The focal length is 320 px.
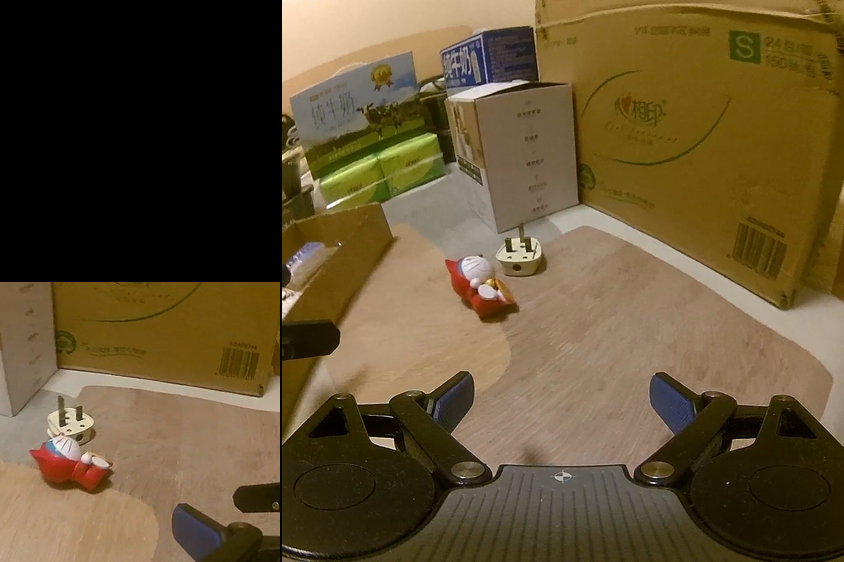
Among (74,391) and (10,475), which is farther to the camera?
(74,391)

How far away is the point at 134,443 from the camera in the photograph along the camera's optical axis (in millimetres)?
364

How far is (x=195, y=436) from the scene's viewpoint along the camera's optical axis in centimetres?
38.3

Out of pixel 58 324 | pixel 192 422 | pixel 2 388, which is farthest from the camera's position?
pixel 58 324

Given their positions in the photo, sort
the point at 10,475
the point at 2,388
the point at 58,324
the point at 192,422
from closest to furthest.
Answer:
the point at 10,475 < the point at 2,388 < the point at 192,422 < the point at 58,324

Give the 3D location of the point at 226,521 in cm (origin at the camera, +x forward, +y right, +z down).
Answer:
(29.0, 8.5, 9.1)

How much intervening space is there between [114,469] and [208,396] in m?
0.20

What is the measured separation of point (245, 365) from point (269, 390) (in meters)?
0.08

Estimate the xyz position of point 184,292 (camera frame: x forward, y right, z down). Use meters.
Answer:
(0.392, 0.064, -0.164)

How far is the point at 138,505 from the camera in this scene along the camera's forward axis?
0.969ft

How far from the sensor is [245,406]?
44.4cm

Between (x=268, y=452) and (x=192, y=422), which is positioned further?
(x=192, y=422)

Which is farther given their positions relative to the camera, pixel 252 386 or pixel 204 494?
pixel 252 386

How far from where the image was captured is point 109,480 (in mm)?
317

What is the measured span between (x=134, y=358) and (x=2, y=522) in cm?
29.2

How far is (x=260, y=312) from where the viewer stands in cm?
39.1

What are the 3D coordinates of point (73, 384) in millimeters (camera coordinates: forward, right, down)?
(451, -94, -54)

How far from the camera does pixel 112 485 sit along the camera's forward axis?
12.33 inches

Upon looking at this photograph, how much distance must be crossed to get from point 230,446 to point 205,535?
0.921 feet

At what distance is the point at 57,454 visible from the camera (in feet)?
0.93

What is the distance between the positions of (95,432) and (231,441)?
16.4 centimetres

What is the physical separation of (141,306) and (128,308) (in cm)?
1.9

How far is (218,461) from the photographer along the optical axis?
0.35 m
